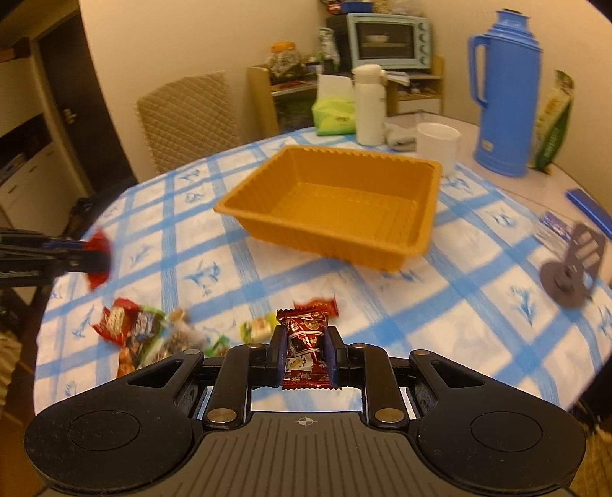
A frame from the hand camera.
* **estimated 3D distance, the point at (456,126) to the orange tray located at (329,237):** 67.2 cm
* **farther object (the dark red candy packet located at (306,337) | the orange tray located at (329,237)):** the orange tray
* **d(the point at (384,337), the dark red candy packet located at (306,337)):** 16.5 cm
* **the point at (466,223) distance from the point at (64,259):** 48.0 cm
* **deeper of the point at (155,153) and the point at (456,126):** the point at (155,153)
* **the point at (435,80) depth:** 113.3 cm
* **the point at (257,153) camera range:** 64.8 cm
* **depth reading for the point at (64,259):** 15.5 cm
